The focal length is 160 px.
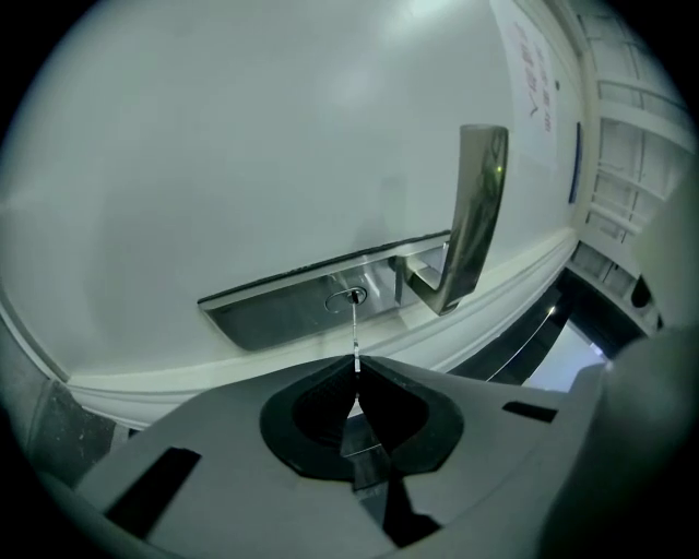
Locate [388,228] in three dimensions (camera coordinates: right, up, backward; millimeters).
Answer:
(33, 44, -140)

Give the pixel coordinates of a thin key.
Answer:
[355, 333]

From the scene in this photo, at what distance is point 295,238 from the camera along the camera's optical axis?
120 millimetres

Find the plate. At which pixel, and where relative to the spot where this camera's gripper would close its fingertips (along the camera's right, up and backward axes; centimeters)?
[274, 318], offset (-7.7, 1.7, -2.9)

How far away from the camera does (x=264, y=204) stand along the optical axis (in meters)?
0.102

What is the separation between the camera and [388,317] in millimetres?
186

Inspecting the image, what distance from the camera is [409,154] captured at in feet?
0.367

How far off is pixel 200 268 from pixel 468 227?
192mm

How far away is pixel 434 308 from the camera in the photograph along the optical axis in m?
0.130

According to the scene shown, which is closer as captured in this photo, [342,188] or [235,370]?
[342,188]

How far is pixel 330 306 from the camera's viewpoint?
15.0 cm

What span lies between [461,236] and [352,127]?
0.345 feet

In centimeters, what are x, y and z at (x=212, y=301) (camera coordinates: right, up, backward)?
(-11.9, -2.0, -11.7)

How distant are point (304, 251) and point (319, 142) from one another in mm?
81

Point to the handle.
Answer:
[475, 206]

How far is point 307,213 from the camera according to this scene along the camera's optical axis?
0.114m

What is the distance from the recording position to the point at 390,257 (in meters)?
0.144

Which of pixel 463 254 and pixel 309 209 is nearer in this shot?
pixel 463 254

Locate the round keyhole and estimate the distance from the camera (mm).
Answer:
(346, 296), 150 mm

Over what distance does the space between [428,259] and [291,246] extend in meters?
0.125

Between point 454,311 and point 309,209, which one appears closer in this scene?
point 309,209
